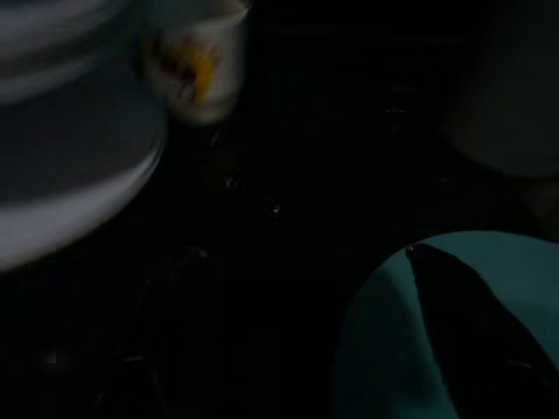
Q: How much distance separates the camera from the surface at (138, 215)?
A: 22.9 cm
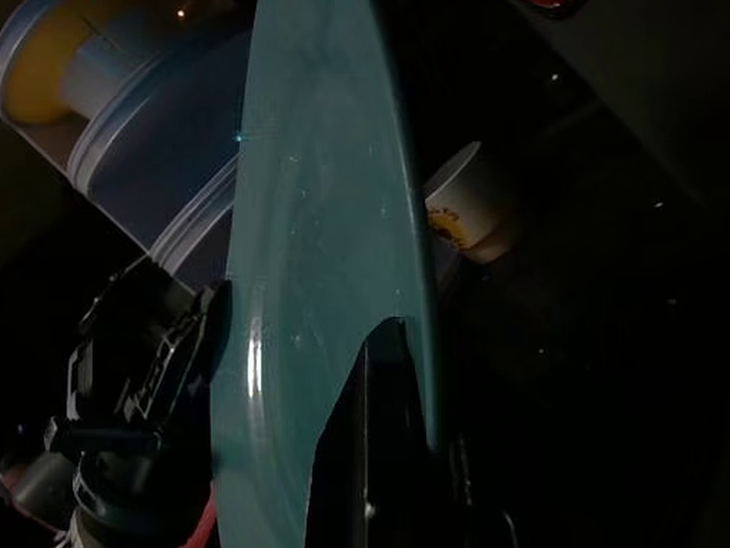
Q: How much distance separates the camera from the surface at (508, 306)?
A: 49.8 cm
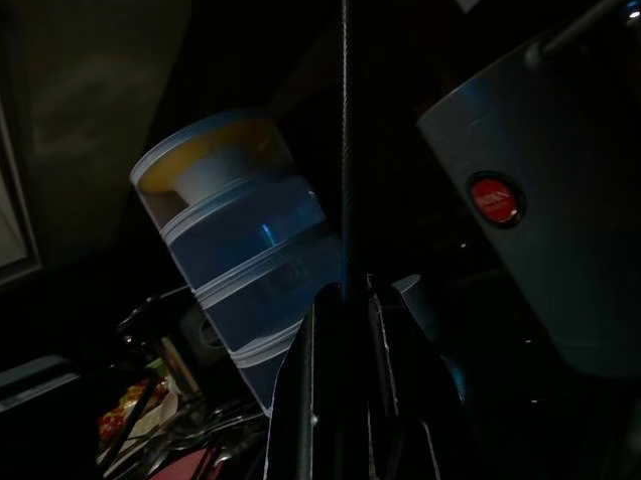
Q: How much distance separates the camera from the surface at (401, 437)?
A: 6.6 cm
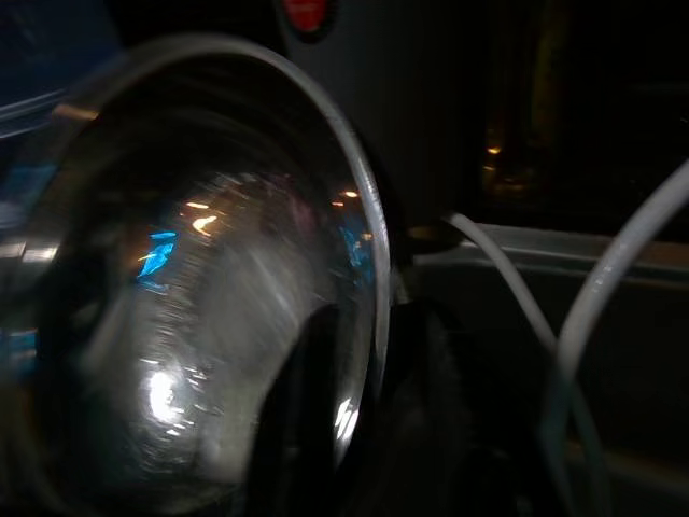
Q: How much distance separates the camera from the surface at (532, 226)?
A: 34.0 cm
